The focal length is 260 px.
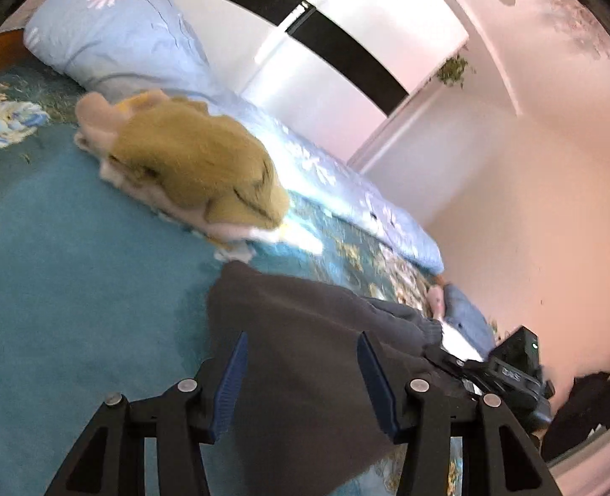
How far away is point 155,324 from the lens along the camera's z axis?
0.200 metres

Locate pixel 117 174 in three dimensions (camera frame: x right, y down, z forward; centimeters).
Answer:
(-25.3, -10.7, 27.7)

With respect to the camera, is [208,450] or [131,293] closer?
[208,450]

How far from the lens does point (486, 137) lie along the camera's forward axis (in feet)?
7.088

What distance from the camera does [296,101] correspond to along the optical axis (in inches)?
63.69

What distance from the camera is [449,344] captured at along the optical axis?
0.608 meters

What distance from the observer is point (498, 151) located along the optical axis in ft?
6.607

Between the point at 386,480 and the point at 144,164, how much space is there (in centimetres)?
47.8

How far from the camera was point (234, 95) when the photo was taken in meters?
0.832

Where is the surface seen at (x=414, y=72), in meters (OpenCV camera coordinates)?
(0.863, -1.407, 1.581)

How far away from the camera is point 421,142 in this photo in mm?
2939

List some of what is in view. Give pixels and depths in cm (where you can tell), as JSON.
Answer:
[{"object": "teal floral bedspread", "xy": [70, 275]}, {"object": "dark grey garment", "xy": [302, 359]}, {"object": "white wall", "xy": [491, 169], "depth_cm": 205.6}, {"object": "light blue flowered quilt", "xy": [125, 42]}]

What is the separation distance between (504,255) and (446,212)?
797 mm

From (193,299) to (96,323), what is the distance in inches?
4.29

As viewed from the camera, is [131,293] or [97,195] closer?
[131,293]

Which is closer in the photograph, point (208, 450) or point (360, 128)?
point (208, 450)

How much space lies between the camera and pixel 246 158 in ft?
0.995

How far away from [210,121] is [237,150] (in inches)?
2.90
